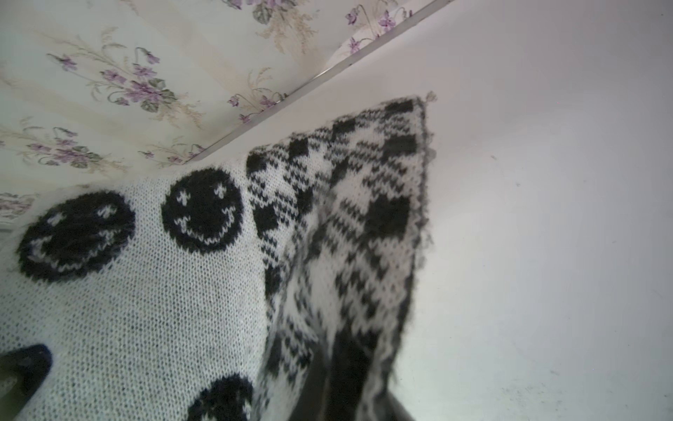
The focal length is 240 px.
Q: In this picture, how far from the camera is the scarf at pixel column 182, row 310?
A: Around 17.0 cm.
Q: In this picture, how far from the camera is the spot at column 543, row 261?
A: Around 22.8 cm.
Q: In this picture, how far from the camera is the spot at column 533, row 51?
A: Around 26.2 cm.
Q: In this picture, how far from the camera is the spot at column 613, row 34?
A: Around 23.7 cm.
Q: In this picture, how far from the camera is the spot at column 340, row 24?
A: Around 33.5 cm.
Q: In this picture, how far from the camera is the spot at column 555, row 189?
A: Around 23.3 cm.
